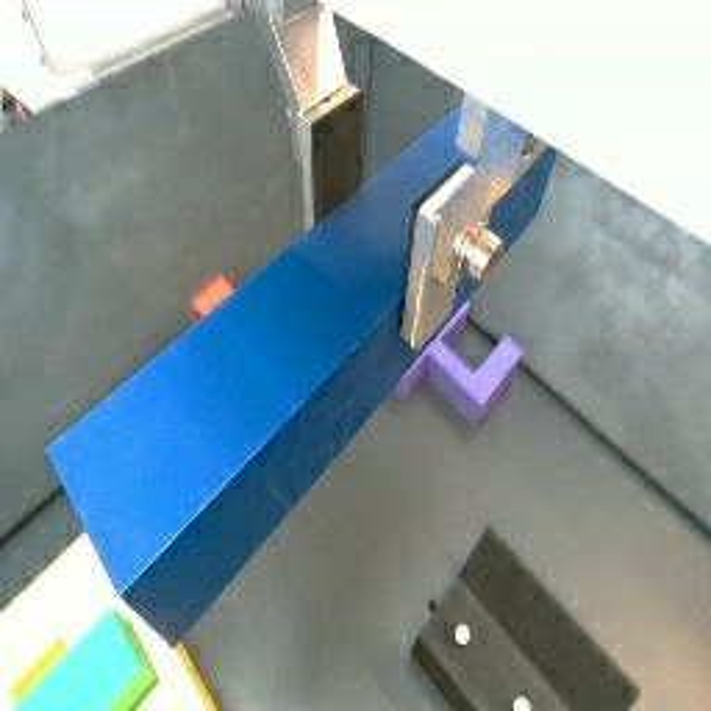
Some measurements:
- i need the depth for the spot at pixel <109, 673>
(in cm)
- About 24.2 cm from the camera.
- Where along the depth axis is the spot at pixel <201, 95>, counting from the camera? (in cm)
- About 41.7 cm.
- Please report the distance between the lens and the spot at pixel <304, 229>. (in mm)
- Roughly 492 mm from the viewpoint.
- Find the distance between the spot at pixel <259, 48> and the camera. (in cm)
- About 45.0 cm from the camera.
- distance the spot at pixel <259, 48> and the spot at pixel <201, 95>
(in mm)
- Around 79 mm, point to point.
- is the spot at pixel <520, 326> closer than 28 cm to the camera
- no
